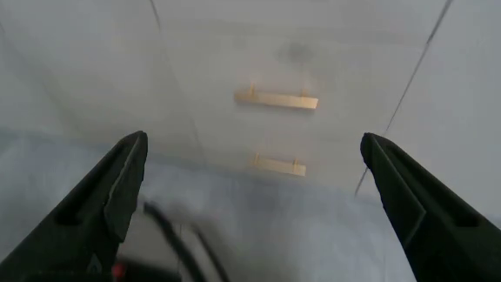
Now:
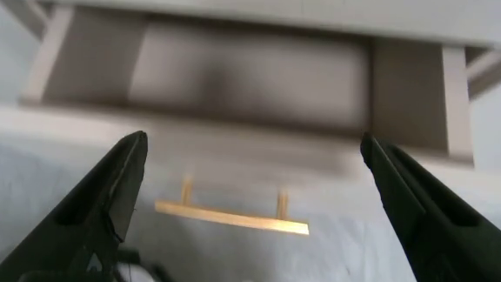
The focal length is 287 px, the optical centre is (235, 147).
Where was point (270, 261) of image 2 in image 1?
[295, 268]
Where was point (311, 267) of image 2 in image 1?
[333, 279]
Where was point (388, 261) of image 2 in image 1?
out of view
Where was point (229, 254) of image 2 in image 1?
[258, 258]
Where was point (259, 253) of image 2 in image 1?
[285, 260]
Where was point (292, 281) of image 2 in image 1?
out of view
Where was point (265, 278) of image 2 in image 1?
out of view
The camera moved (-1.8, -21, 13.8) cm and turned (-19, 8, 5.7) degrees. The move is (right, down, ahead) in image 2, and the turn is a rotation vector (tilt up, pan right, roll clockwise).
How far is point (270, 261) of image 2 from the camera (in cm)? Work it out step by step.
Same point in image 1: (295, 268)
Lens distortion: small
With the camera's turn undone = (295, 268) rotated by (19, -8, -5.7) degrees = (257, 161)
Shift in y = 161 − 261 = -100 px
Pixels from centre = 161 − 147 = 14 px
Depth = (focal length × move down − pixels from centre × move ahead) ÷ shift = (287 × (-21) − 14 × 13.8) ÷ (-100) = (-6027 − 193.2) ÷ (-100) = -6220.2 ÷ (-100) = 62.2 cm
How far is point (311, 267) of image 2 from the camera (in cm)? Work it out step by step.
Same point in image 1: (333, 279)
Lens distortion: small
With the camera's turn undone = (333, 279) rotated by (19, -8, -5.7) degrees = (290, 166)
Shift in y = 166 − 267 = -101 px
Pixels from centre = 166 − 147 = 19 px
Depth = (focal length × move down − pixels from centre × move ahead) ÷ shift = (287 × (-21) − 19 × 13.8) ÷ (-101) = (-6027 − 262.2) ÷ (-101) = -6289.2 ÷ (-101) = 62.3 cm
